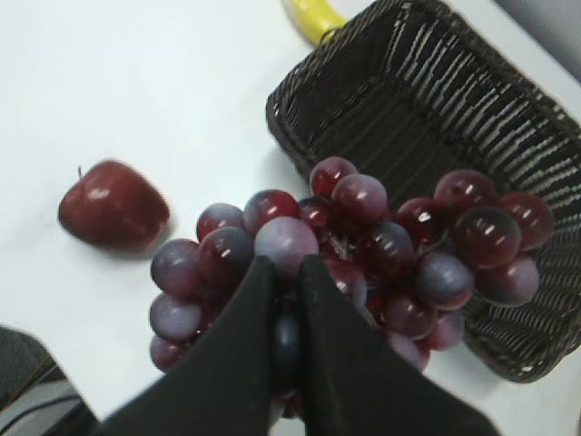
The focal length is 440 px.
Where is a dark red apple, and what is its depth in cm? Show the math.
Pixel: (113, 211)
Edges: (78, 183), (153, 241)
Span in pixels = √((153 − 78)² + (241 − 183)²) = 95 px
Physical span ≈ 7.7 cm
Depth = focal length × physical span ÷ span in pixels = 440 × 7.7 ÷ 95 = 35.7 cm
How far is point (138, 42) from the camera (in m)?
0.469
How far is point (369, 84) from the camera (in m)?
0.454
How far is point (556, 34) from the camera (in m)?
0.473
